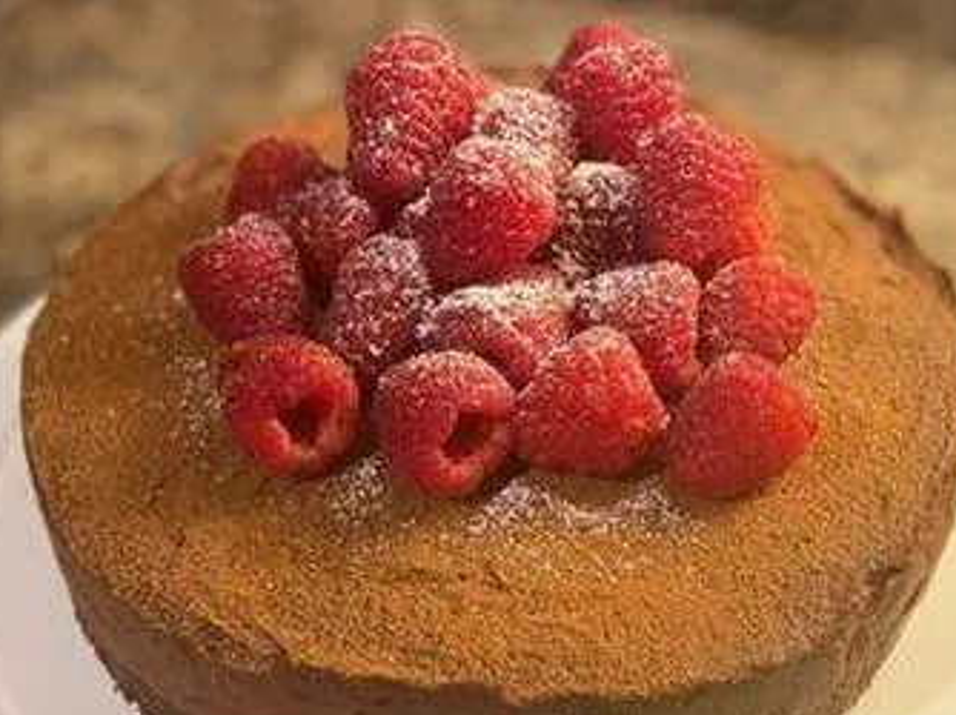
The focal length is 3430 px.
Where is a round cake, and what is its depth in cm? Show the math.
Pixel: (496, 582)
Edge pixels: (58, 556), (934, 556)
Apparent size = 934 − 58 = 876 px
True size ≈ 17.9 cm
Distance from the camera = focal length × true size ÷ apparent size = 3430 × 17.9 ÷ 876 = 70.1 cm
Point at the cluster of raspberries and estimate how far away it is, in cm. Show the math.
Pixel: (508, 281)
Edge pixels: (181, 258), (811, 298)
Apparent size = √((811 − 181)² + (298 − 258)²) = 631 px
True size ≈ 13.0 cm
Distance from the camera = focal length × true size ÷ apparent size = 3430 × 13.0 ÷ 631 = 70.7 cm
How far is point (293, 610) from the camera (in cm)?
68.8
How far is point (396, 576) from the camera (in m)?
0.690
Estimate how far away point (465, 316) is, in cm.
69.3
